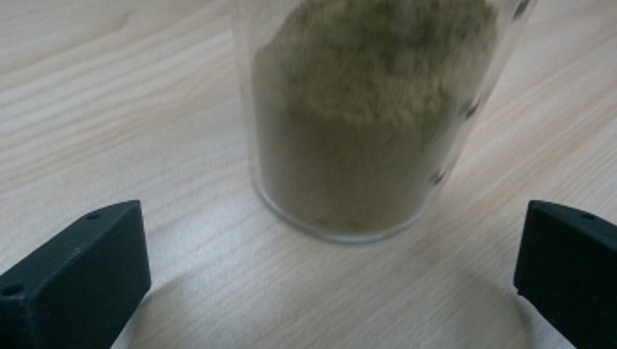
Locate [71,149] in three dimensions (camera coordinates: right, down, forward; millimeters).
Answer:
(-78, -8, 124)

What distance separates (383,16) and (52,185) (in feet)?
0.356

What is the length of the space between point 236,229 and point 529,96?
0.404ft

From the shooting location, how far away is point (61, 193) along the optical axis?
4.44 inches

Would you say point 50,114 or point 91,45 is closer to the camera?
point 50,114

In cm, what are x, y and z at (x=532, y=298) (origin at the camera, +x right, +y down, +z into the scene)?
(5.1, 2.8, 8.7)

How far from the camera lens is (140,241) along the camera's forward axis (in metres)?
0.078

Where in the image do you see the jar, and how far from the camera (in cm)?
[371,107], 7.5 cm

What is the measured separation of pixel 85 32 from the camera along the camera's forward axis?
16.6 centimetres

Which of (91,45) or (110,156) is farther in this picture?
(91,45)

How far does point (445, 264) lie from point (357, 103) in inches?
2.21

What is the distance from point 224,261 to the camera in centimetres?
10.2

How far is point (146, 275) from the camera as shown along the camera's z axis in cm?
8.5

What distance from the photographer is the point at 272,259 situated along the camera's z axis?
10.3cm

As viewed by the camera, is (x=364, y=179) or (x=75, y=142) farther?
(x=75, y=142)

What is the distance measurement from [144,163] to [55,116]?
0.140 ft

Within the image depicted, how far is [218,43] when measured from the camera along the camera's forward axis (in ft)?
0.542

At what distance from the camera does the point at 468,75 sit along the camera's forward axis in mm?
75
